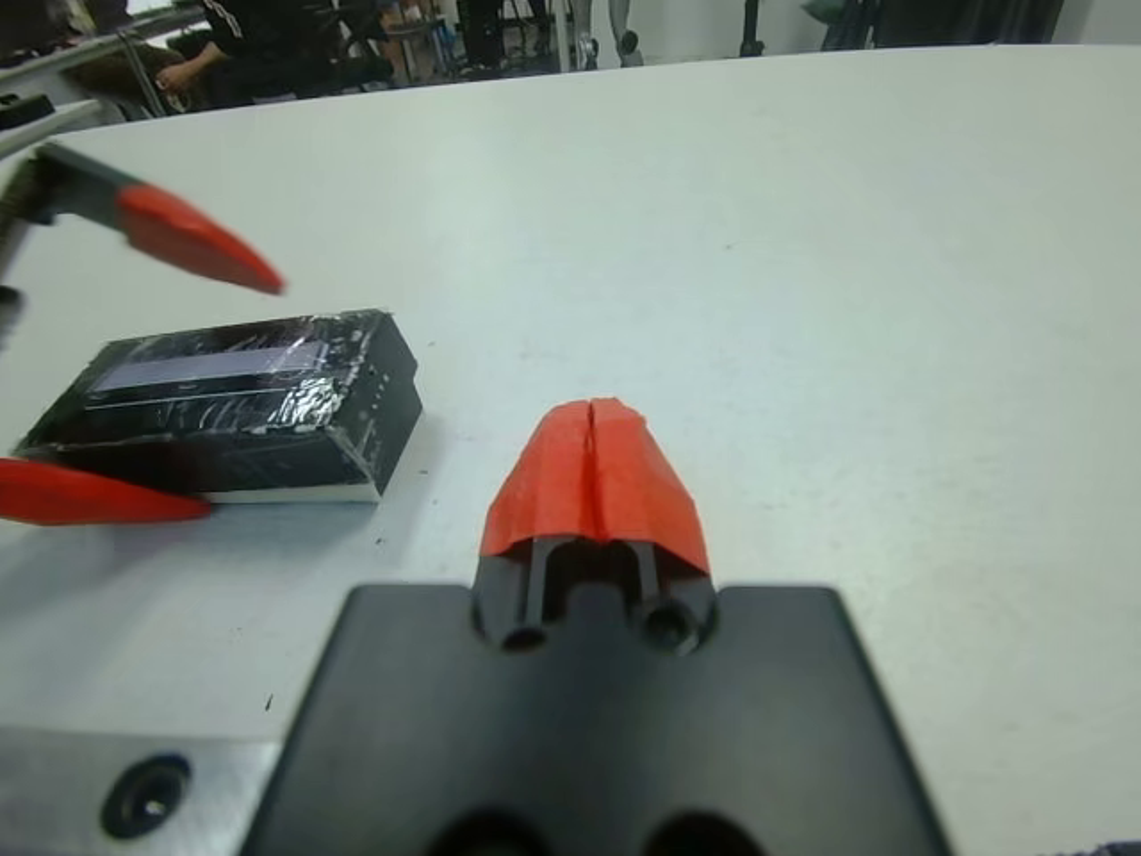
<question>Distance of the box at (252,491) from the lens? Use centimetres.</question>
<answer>about 14.9 centimetres</answer>
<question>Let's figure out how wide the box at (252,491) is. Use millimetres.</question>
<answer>about 54 millimetres</answer>
